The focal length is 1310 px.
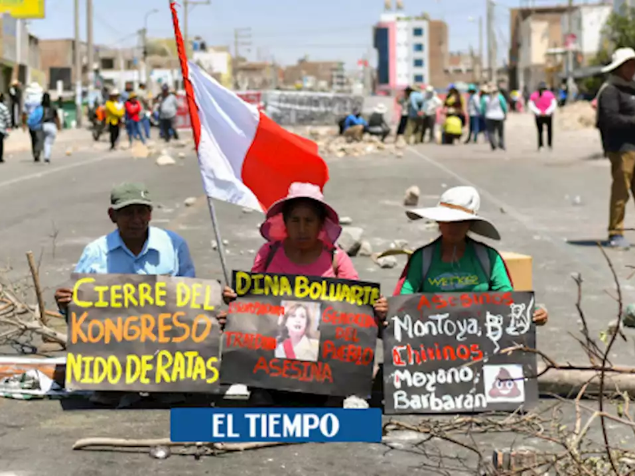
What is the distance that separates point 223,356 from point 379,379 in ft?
2.60

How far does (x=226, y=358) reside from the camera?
5.85 metres

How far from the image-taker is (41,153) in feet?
117

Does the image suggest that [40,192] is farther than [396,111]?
No

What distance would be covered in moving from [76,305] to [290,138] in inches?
60.8

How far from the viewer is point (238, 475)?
5.02 m

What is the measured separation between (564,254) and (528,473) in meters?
8.30

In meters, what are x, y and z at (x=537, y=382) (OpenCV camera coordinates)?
(1.03, 0.68, 6.13)

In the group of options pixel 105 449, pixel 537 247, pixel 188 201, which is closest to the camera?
pixel 105 449

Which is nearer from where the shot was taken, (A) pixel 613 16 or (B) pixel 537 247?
(B) pixel 537 247

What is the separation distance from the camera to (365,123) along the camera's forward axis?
41882 millimetres

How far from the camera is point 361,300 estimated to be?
594cm

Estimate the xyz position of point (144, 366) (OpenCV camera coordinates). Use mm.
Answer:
(-789, 587, 5955)

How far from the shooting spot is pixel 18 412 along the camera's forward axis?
599 cm

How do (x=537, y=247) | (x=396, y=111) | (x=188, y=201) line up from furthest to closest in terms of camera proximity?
(x=396, y=111) → (x=188, y=201) → (x=537, y=247)

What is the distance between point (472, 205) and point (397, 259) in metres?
5.68

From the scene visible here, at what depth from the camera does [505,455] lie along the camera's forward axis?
4582mm

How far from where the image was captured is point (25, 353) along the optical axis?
24.0ft

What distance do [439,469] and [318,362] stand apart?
950mm

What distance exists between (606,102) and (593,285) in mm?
2949

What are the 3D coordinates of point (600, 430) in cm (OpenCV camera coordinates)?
(125, 85, 580)

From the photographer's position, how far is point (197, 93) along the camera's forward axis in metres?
6.93

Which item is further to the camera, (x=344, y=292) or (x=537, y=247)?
(x=537, y=247)
